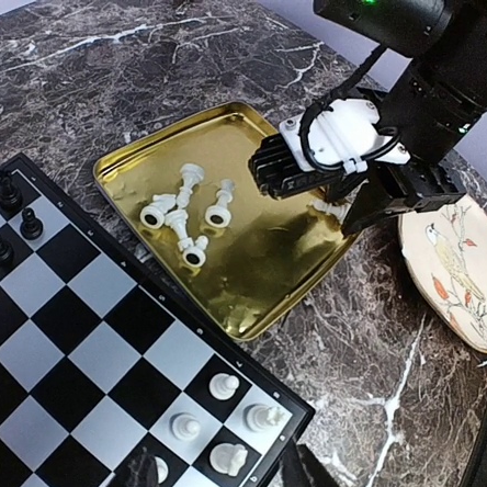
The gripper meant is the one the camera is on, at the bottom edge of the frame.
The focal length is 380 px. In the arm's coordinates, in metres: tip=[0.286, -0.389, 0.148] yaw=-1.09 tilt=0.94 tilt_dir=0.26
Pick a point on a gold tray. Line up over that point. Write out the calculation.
Gold tray: at (279, 247)
Going straight down, the gripper lands at: (156, 454)
Error right in the picture ~ 0.089 m
Error up in the picture ~ 0.153 m
Picture right, in the arm's axes = (cos(yaw), sin(yaw)) = (cos(-1.09), sin(-1.09)) = (0.462, -0.887)
Picture up, in the arm's axes = (-sin(yaw), cos(yaw)) = (0.887, 0.462)
Move = error right * picture right + error up * picture up = 0.089 * (0.462, -0.887) + 0.153 * (0.887, 0.462) = (0.177, -0.008) m
New position = tip + move = (0.286, -0.389) + (0.177, -0.008) = (0.463, -0.397) m
Length of the move = sqrt(0.177**2 + (-0.008)**2) = 0.177 m
Lined up before moving (within 0.02 m)? 0.177 >= 0.02, so no
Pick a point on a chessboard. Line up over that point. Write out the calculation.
Chessboard: at (35, 362)
Going straight down, the gripper lands at: (156, 454)
Error right in the picture ~ -0.075 m
Error up in the picture ~ 0.047 m
Picture right, in the arm's axes = (cos(yaw), sin(yaw)) = (cos(-1.09), sin(-1.09)) = (0.462, -0.887)
Picture up, in the arm's axes = (-sin(yaw), cos(yaw)) = (0.887, 0.462)
Move = error right * picture right + error up * picture up = -0.075 * (0.462, -0.887) + 0.047 * (0.887, 0.462) = (0.007, 0.088) m
New position = tip + move = (0.286, -0.389) + (0.007, 0.088) = (0.293, -0.301) m
Length of the move = sqrt(0.007**2 + 0.088**2) = 0.088 m
Lined up before moving (within 0.02 m)? 0.088 >= 0.02, so no
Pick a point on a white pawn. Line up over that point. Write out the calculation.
White pawn: at (217, 214)
Going straight down, the gripper lands at: (156, 454)
Error right in the picture ~ 0.036 m
Error up in the picture ~ 0.167 m
Picture right, in the arm's axes = (cos(yaw), sin(yaw)) = (cos(-1.09), sin(-1.09)) = (0.462, -0.887)
Picture up, in the arm's axes = (-sin(yaw), cos(yaw)) = (0.887, 0.462)
Move = error right * picture right + error up * picture up = 0.036 * (0.462, -0.887) + 0.167 * (0.887, 0.462) = (0.165, 0.045) m
New position = tip + move = (0.286, -0.389) + (0.165, 0.045) = (0.451, -0.344) m
Length of the move = sqrt(0.165**2 + 0.045**2) = 0.171 m
Lined up before moving (within 0.02 m)? 0.171 >= 0.02, so no
